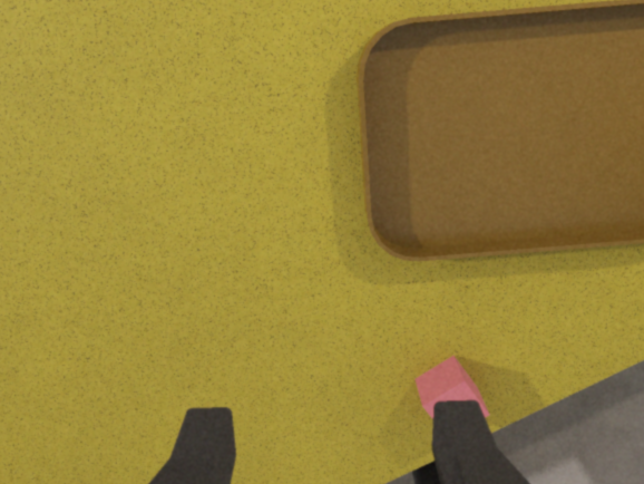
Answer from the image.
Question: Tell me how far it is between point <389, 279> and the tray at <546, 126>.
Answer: 15.3 cm.

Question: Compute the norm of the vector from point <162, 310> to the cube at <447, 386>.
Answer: 22.1 cm.

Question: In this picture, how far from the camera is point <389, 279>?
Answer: 42.6 cm.

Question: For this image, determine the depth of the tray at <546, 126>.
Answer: 38.6 cm.

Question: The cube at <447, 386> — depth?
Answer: 41.9 cm.

